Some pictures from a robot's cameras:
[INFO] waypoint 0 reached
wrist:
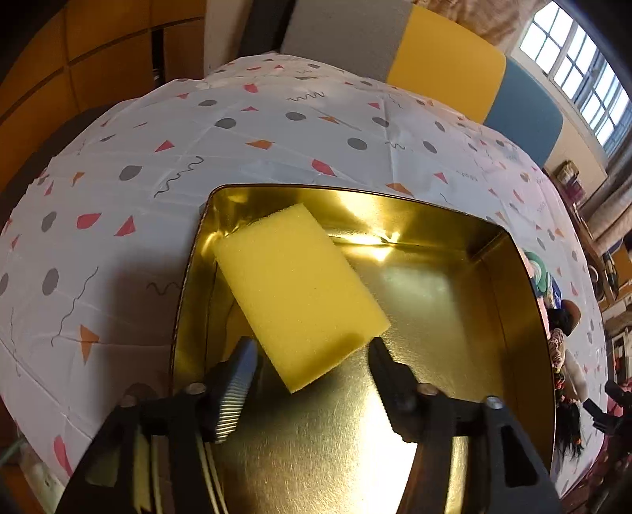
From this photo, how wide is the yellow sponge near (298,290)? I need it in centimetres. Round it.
Around 7 centimeters, I'd say.

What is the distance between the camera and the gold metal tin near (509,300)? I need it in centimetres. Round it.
Depth: 18 centimeters.

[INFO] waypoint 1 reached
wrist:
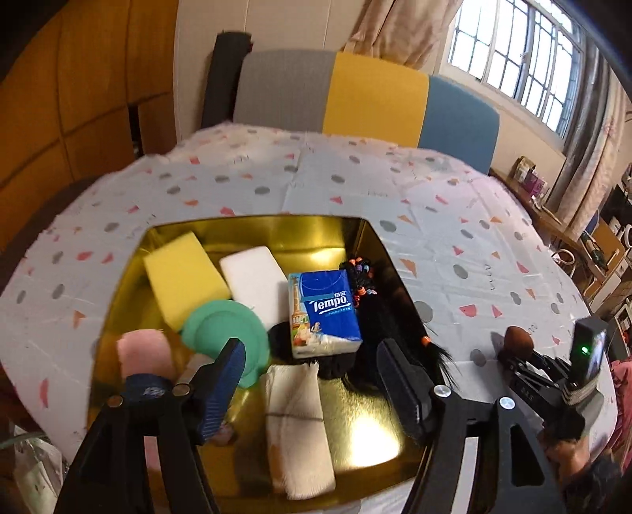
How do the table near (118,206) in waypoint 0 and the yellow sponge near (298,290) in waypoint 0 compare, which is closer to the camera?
The yellow sponge sits closer.

